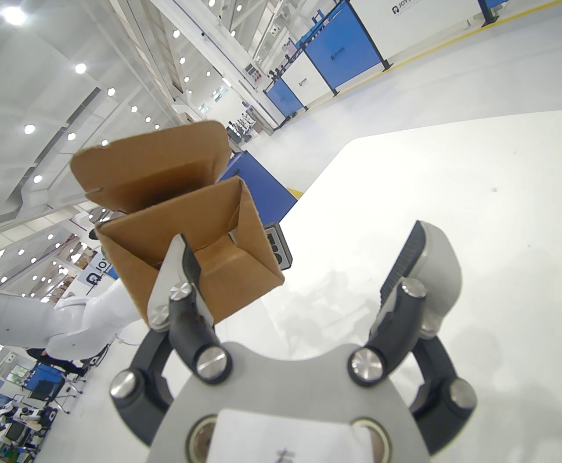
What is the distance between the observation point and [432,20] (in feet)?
7.780

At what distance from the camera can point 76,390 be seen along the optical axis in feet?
10.845

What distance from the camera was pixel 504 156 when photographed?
1.072ft

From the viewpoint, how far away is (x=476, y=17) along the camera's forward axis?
2.077m

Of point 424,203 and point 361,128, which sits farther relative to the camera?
point 361,128

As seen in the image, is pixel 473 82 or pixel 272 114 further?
pixel 272 114

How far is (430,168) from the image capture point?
423 millimetres

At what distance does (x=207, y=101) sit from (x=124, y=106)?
228.1 cm

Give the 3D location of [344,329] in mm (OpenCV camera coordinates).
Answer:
(89, 170, 327)

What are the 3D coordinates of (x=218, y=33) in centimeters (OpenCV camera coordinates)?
(-150.9, -402.3, 427.0)

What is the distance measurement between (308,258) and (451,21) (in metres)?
3.494

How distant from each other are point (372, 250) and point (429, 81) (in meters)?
2.620

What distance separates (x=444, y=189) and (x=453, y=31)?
3493 mm

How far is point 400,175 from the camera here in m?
0.470

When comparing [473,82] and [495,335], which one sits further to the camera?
[473,82]

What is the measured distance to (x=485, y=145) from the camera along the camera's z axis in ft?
1.203

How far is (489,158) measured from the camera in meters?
0.344
